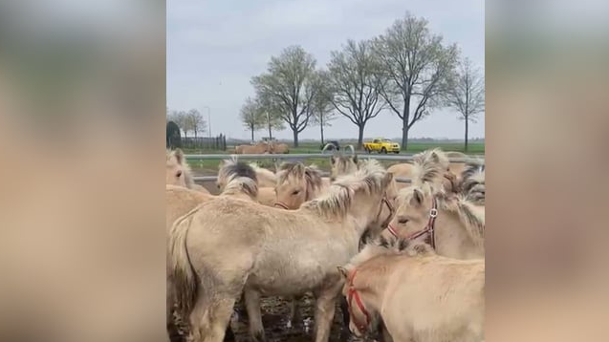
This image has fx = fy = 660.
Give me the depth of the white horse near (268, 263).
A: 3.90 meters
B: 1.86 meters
A
